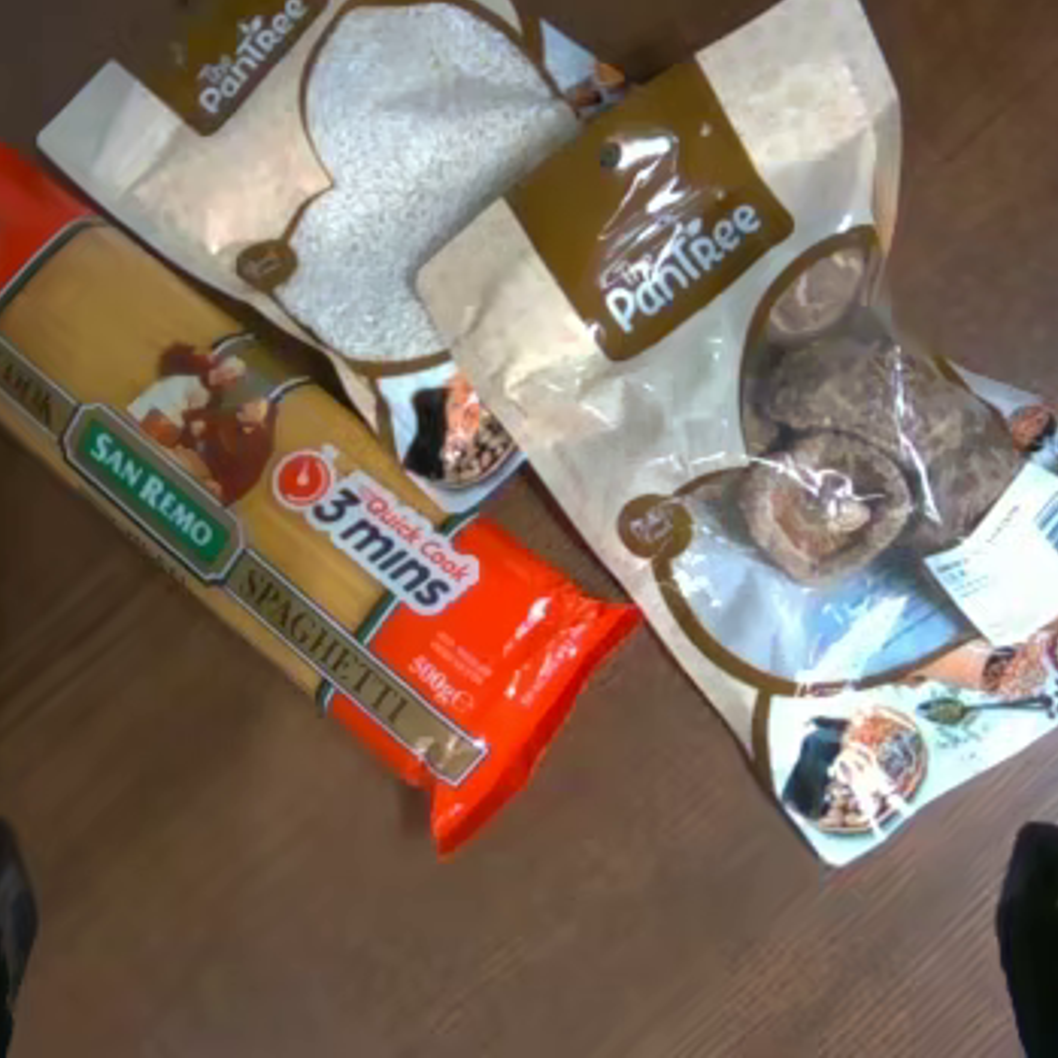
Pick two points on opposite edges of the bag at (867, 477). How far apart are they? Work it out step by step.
Actual span: about 22.5 cm
Edge pixels: (610, 113), (1047, 730)
Span in pixels = sqrt((1047 - 610)^2 + (730 - 113)^2) = 756 px
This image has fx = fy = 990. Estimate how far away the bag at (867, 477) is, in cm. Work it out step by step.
Distance from the camera = focal length * actual span / span in pixels = 990 * 22.5 / 756 = 29.5 cm
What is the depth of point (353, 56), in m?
0.35
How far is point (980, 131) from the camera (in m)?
0.32
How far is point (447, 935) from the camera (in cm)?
33.0
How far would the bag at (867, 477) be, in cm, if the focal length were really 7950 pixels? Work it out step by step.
Distance from the camera = focal length * actual span / span in pixels = 7950 * 22.5 / 756 = 236.6 cm
